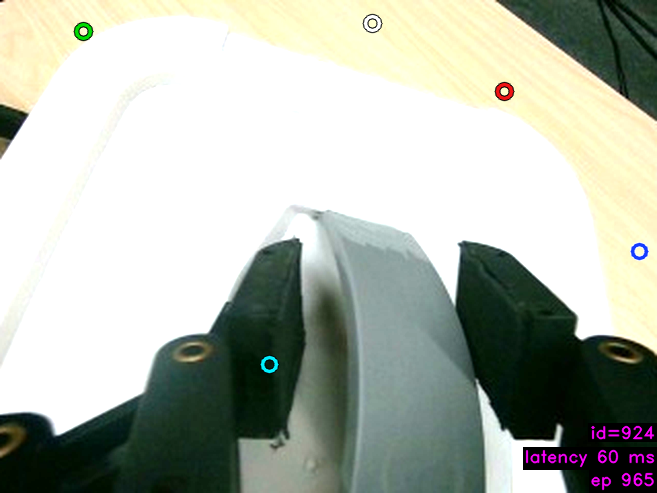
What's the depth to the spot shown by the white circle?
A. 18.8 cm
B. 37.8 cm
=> B
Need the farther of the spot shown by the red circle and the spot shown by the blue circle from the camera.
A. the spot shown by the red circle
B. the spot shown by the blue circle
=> A
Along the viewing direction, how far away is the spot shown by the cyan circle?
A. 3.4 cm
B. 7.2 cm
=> B
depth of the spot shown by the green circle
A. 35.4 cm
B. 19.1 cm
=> A
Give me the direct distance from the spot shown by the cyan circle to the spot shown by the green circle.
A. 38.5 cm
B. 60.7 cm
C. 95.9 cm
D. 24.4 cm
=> A
